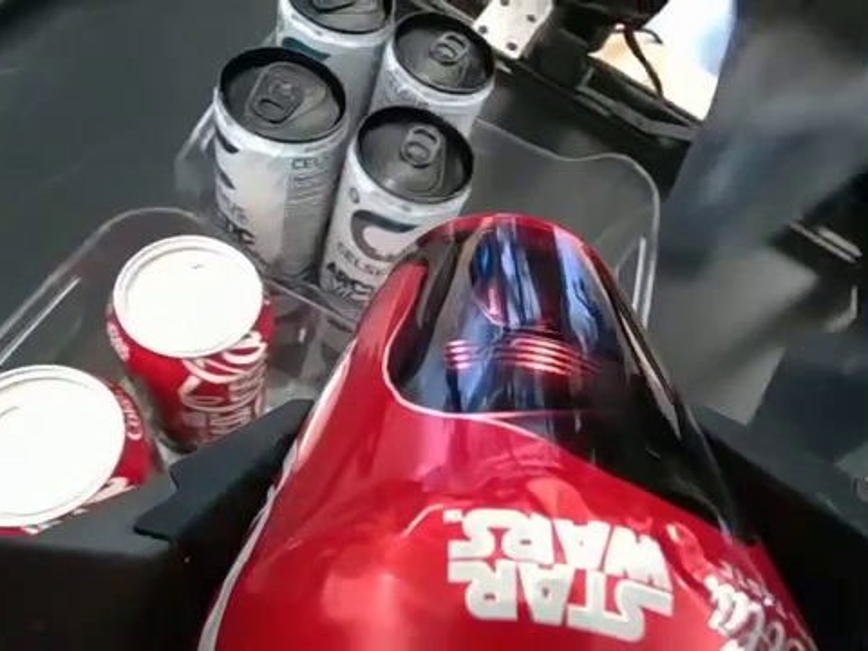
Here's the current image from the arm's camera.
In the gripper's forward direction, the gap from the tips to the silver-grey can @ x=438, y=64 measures 222 millimeters.
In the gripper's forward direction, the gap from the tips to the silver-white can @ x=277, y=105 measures 170 millimeters.
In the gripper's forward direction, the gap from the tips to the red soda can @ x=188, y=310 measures 123 millimeters.
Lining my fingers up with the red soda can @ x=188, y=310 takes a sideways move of 108 millimeters to the left.
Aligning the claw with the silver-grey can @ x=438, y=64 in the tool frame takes 9 millimeters to the left and 81 millimeters up.
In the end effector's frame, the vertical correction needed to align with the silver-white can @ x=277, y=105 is 61 millimeters up.
